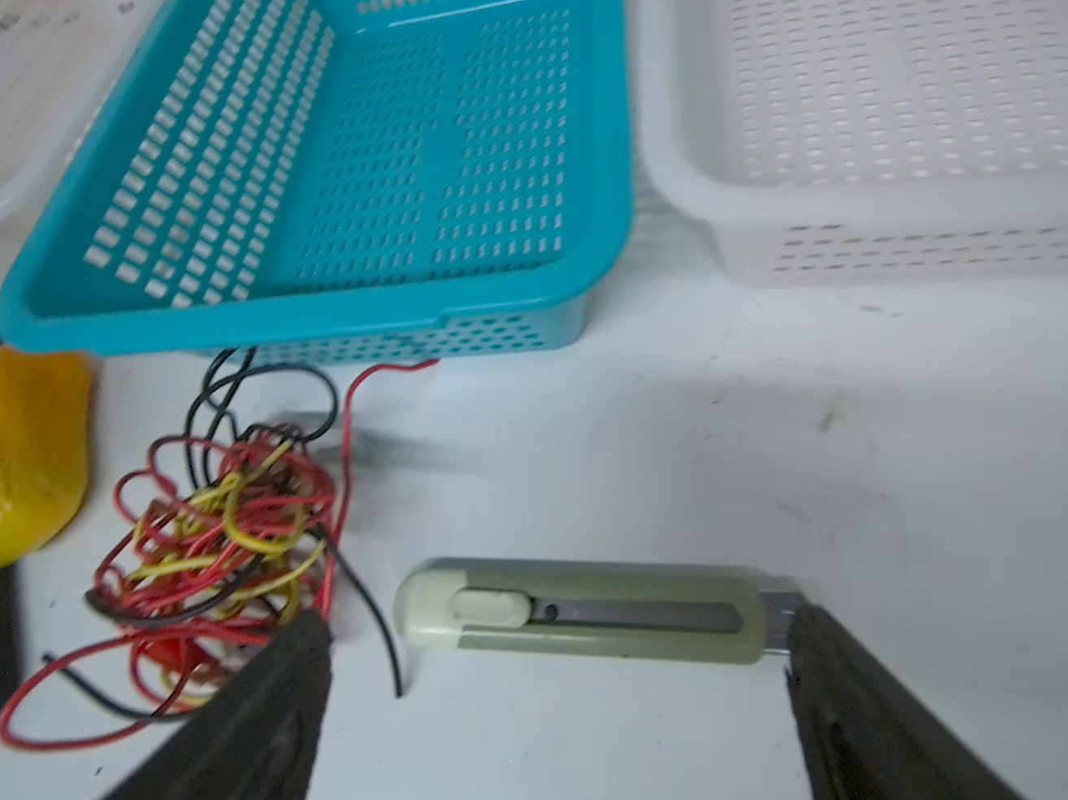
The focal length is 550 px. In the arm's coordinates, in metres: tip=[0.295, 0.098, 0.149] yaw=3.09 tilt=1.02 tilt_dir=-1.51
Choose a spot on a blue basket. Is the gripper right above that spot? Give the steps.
Blue basket: at (347, 183)
Where the gripper would land: (622, 660)
Error right in the image: about -0.165 m
Error up in the image: about 0.261 m
Image right, in the arm's axes = (cos(yaw), sin(yaw)) = (cos(3.09), sin(3.09)) = (-0.999, 0.052)
Image up, in the arm's axes = (-sin(yaw), cos(yaw)) = (-0.052, -0.999)
Move = error right * image right + error up * image up = -0.165 * (-0.999, 0.052) + 0.261 * (-0.052, -0.999) = (0.151, -0.269) m
Target = tip + move = (0.295, 0.098) + (0.151, -0.269) = (0.446, -0.171) m
Distance to move = sqrt(0.151^2 + (-0.269)^2) = 0.308 m
Lined up (within 0.02 m)? 0.308 >= 0.02, so no
